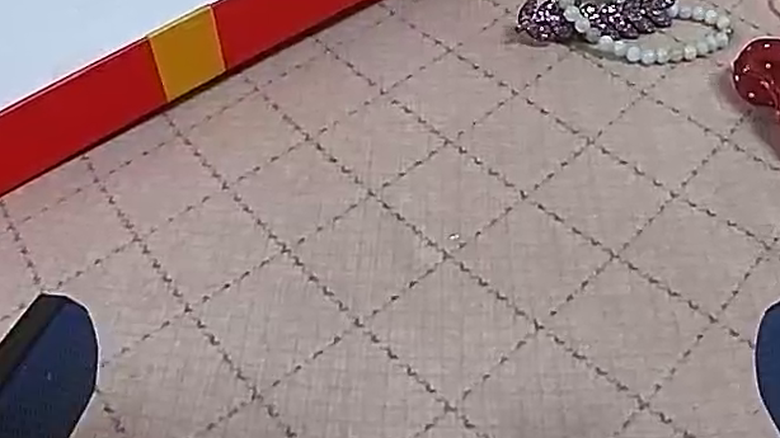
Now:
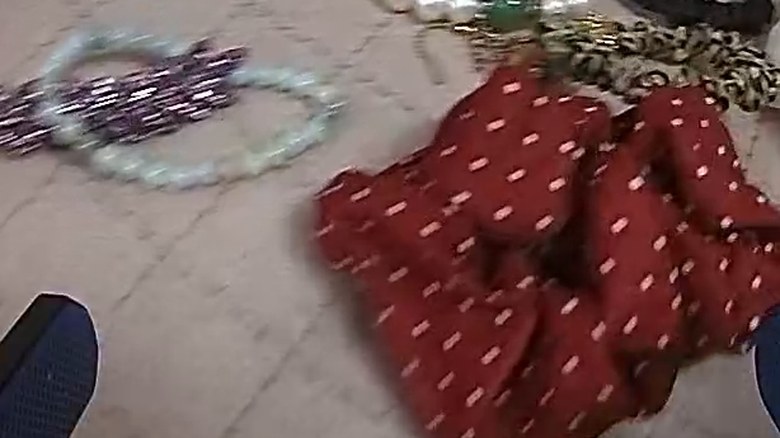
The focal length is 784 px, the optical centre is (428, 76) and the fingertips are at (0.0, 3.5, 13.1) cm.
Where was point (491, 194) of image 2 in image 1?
out of view
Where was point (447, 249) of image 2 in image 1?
out of view
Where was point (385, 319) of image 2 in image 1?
[779, 111]
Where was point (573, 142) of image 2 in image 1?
out of view
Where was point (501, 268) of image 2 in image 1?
out of view
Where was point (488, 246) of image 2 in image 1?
out of view
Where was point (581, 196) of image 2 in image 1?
out of view
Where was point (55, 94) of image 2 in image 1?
[572, 4]
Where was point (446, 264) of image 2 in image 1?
out of view
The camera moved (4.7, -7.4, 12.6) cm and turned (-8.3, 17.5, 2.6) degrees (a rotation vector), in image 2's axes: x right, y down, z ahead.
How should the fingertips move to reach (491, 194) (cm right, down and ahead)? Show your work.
In image 1: out of view, so can't triangulate
Estimated depth ≈ 14.2 cm
Right of the camera = (x − centre x) × depth / focal length = (491 − 428) × 14.2 / 784 = 1.1 cm
Down from the camera = (y − centre y) × depth / focal length = (194 − 76) × 14.2 / 784 = 2.1 cm
From the fingertips = (right, down, depth) − fingertips = (1.1, 2.1, 14.2) − (0.0, 3.5, 13.1) = (1.1, -1.4, 1.1) cm
Between the fingers? maybe
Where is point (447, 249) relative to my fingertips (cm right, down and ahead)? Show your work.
In image 1: out of view, so can't triangulate
Estimated depth ≈ 13.8 cm
Right of the camera = (x − centre x) × depth / focal length = (447 − 428) × 13.8 / 784 = 0.3 cm
Down from the camera = (y − centre y) × depth / focal length = (249 − 76) × 13.8 / 784 = 3.0 cm
From the fingertips = (right, down, depth) − fingertips = (0.3, 3.0, 13.8) − (0.0, 3.5, 13.1) = (0.3, -0.5, 0.7) cm
Between the fingers? maybe
